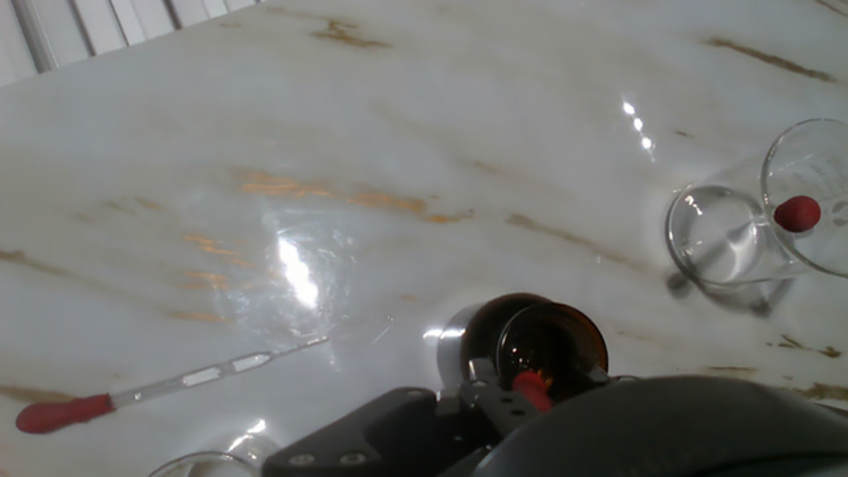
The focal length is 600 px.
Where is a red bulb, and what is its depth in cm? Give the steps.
Location: (799, 211)
Edge pixels: (789, 199), (805, 231)
Size in pixels = sqrt((805 - 789)^2 + (231 - 199)^2) = 36 px
True size: about 1.3 cm
Depth = focal length * true size / size in pixels = 600 * 1.3 / 36 = 21.7 cm
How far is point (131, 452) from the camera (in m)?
0.29
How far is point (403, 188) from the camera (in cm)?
33.1
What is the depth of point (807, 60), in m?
0.39
